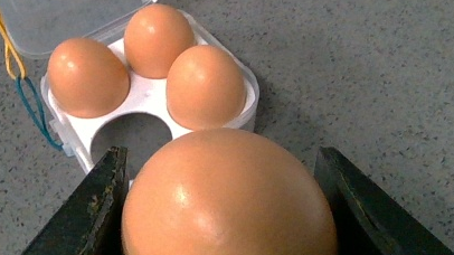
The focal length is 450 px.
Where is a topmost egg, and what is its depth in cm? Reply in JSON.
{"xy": [159, 34], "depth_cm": 23.9}
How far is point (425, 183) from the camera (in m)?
0.216
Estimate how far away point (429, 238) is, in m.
0.070
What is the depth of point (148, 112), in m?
0.235
